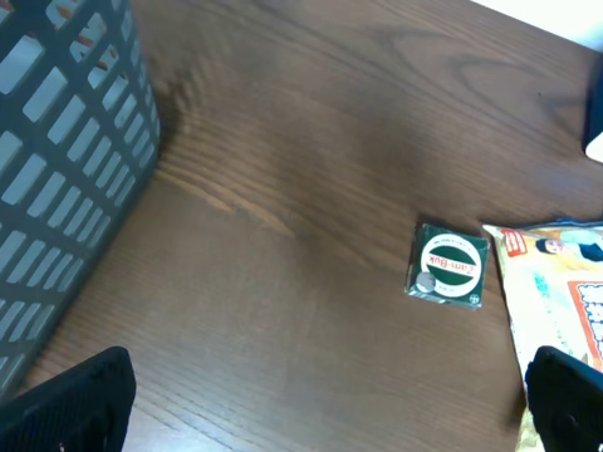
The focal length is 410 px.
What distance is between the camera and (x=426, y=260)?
0.349 m

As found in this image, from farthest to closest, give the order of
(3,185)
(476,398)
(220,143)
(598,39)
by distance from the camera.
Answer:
(598,39) > (220,143) > (476,398) > (3,185)

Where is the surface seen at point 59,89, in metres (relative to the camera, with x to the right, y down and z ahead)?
(-0.115, -0.065, 0.200)

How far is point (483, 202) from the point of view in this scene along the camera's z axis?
398 mm

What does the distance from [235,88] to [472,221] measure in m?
0.273

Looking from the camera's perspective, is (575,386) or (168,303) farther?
(168,303)

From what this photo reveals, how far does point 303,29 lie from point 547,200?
1.040 ft

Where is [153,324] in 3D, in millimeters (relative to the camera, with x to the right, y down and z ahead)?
(-123, 83, 350)

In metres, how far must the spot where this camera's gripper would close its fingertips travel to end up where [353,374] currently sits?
0.270

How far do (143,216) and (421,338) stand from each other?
0.272 meters

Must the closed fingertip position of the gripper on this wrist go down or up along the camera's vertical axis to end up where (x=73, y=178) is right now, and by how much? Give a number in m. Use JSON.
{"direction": "up", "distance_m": 0.061}

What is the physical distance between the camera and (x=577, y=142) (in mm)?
424

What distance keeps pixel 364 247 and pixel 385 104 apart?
6.21 inches

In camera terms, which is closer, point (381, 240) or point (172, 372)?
point (172, 372)

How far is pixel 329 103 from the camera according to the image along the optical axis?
42.1 cm

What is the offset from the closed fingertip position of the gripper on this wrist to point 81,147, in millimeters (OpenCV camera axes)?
(-130, -79, 144)

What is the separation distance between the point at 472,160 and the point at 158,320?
338mm

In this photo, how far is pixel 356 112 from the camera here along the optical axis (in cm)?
42.0

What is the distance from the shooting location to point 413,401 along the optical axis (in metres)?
0.341

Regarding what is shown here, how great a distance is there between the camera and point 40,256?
9.87 inches

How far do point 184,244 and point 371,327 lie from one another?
0.597ft

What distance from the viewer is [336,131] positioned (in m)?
0.412

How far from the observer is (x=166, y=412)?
331 mm

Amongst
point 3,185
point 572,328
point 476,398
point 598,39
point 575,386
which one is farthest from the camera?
point 598,39

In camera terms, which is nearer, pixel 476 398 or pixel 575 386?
pixel 575 386

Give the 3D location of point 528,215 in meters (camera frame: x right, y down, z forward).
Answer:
(0.229, -0.011, 0.396)

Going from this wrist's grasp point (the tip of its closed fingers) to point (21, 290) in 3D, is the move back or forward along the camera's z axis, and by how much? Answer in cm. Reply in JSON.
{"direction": "forward", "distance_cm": 15.2}
